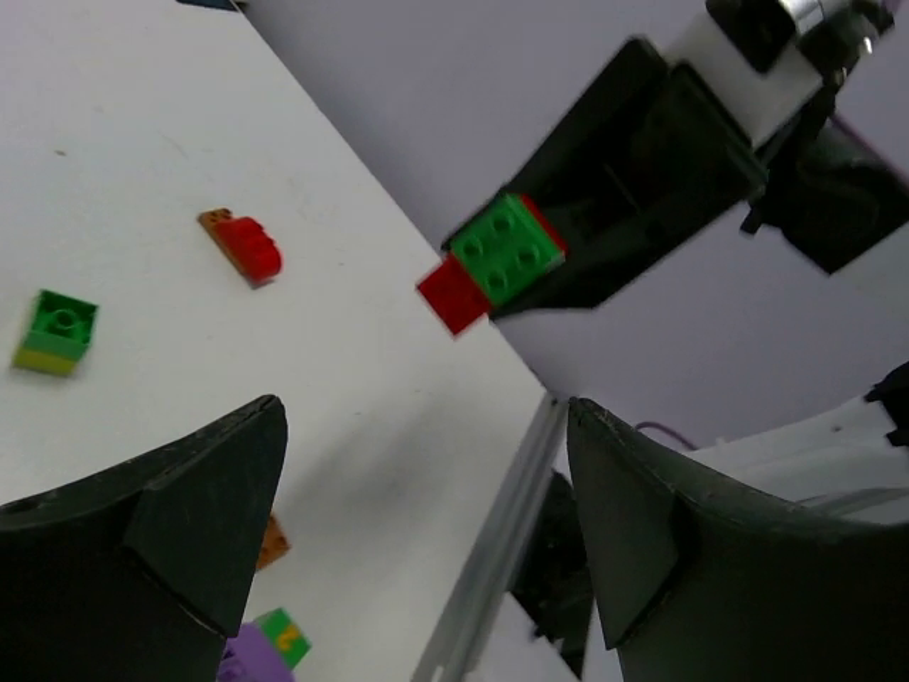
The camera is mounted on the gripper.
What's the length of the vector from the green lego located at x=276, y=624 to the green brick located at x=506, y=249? 0.272 metres
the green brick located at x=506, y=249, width 0.034 metres
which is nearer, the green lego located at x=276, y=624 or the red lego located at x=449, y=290 The red lego
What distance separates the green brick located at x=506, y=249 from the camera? 0.225 metres
